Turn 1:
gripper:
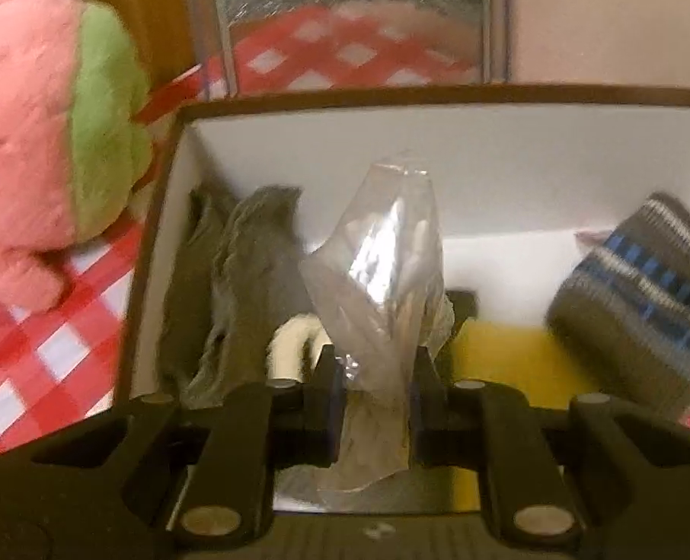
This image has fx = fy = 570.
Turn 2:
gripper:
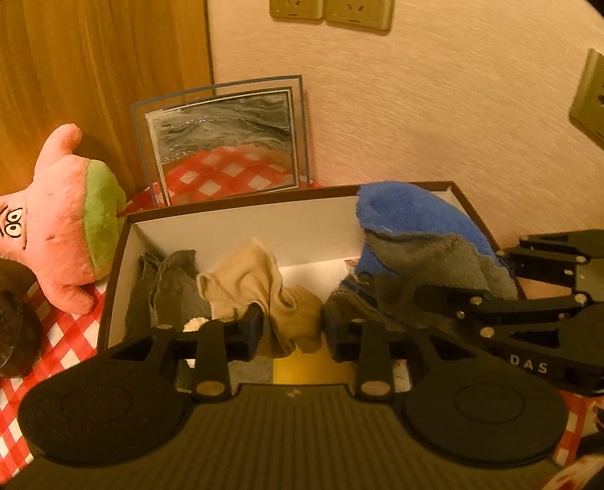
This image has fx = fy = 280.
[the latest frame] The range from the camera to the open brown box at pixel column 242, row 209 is 0.253 m.
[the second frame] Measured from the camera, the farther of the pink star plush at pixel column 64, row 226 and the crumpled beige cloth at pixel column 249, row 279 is the pink star plush.
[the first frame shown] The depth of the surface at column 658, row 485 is 0.064 m.
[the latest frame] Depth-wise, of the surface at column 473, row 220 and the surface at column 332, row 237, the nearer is the surface at column 473, row 220.
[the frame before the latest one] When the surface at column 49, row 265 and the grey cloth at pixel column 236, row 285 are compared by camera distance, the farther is the surface at column 49, row 265.
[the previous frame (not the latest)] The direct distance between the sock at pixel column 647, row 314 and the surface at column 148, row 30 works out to 0.409 m.
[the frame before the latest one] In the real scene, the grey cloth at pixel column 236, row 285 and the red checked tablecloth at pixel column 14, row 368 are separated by 0.170 m, point to point.
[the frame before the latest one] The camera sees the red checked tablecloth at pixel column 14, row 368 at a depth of 0.304 m.
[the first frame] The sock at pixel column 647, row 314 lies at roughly 0.264 m from the camera.
